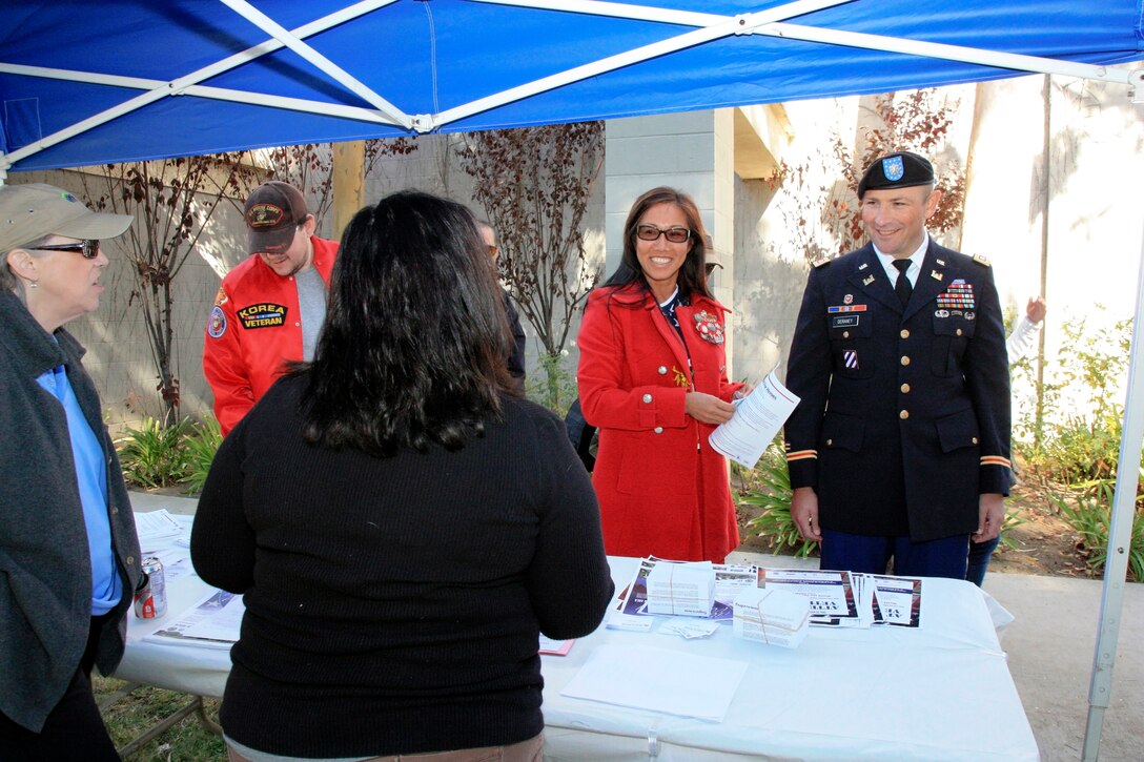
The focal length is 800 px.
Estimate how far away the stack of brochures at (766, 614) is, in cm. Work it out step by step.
Edge pixels: (732, 617), (809, 617)
True size ≈ 17.2 cm
Size in the image = 809 − 732 = 77 px
Depth = focal length × true size ÷ size in the image = 800 × 17.2 ÷ 77 = 178.7 cm
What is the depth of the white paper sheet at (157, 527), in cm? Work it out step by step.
Edge pixels: (136, 528), (178, 521)
True size ≈ 14.8 cm
Size in the image = √((178 − 136)² + (528 − 521)²) = 43 px
Depth = focal length × true size ÷ size in the image = 800 × 14.8 ÷ 43 = 275.3 cm
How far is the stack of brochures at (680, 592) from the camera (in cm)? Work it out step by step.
Edge pixels: (646, 588), (714, 588)
True size ≈ 16.9 cm
Size in the image = 714 − 646 = 68 px
Depth = focal length × true size ÷ size in the image = 800 × 16.9 ÷ 68 = 198.8 cm
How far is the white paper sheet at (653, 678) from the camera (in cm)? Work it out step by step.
Edge pixels: (579, 667), (735, 693)
True size ≈ 32.2 cm
Size in the image = √((735 − 579)² + (693 − 667)²) = 158 px
Depth = focal length × true size ÷ size in the image = 800 × 32.2 ÷ 158 = 163.0 cm
